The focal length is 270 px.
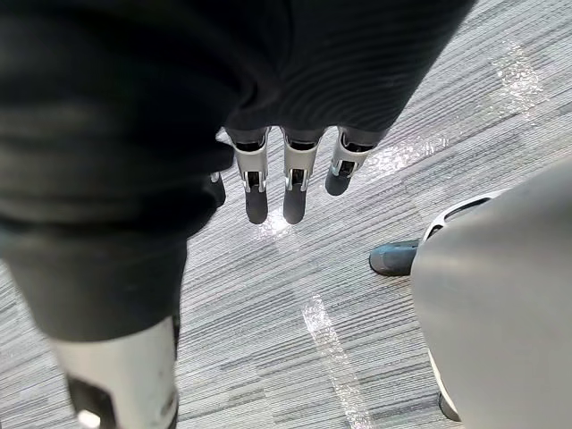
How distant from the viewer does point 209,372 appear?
25.79 inches

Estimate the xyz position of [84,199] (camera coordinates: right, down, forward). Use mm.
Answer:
(-29, -4, 40)

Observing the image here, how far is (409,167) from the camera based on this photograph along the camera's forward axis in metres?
0.537

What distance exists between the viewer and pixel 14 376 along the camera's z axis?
96.4 cm

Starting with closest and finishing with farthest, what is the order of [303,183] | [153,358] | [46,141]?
[46,141], [153,358], [303,183]

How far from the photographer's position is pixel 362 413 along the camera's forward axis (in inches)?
20.45

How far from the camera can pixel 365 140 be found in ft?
0.342

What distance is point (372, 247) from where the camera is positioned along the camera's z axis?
539 mm

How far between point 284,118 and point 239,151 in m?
0.047

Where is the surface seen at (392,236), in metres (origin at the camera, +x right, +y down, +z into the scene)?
(0.225, 0.022, 0.531)

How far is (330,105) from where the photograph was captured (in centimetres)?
6.6

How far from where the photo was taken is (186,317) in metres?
0.696

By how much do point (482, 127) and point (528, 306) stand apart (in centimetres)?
52.1

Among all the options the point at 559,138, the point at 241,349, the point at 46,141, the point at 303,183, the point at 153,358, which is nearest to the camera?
the point at 46,141

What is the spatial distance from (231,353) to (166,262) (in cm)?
65.9

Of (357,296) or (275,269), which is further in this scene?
(275,269)

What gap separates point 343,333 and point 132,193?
1.860ft

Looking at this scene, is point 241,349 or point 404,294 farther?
point 241,349

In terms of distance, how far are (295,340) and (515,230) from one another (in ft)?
1.727

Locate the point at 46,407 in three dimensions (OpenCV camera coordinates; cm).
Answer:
(-75.3, 59.4, 85.6)

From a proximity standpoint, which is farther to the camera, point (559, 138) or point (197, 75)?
point (559, 138)

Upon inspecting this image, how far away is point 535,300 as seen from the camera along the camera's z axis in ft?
0.360

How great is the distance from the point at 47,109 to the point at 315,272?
563 mm
